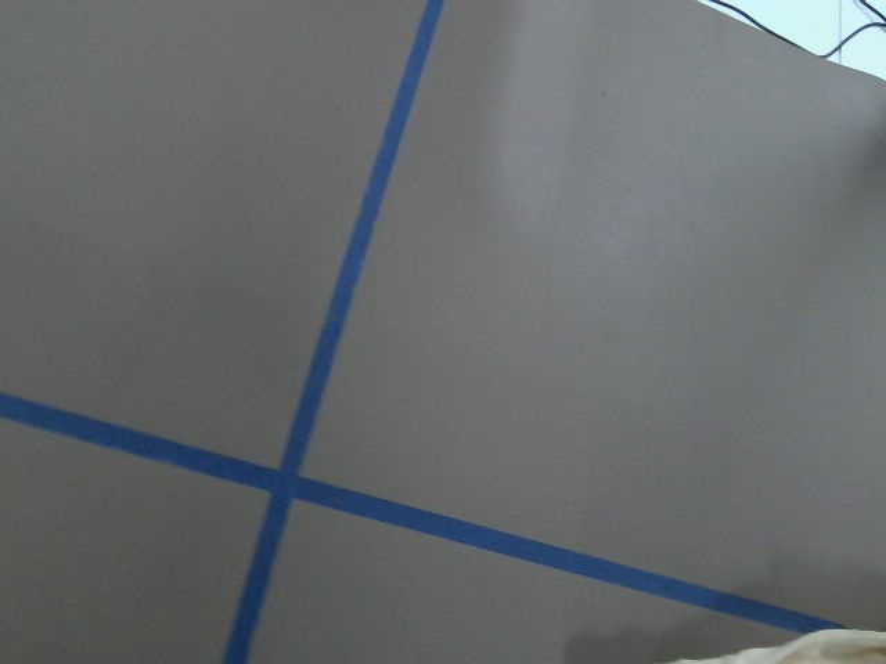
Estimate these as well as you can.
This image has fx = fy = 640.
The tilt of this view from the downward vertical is 24°.
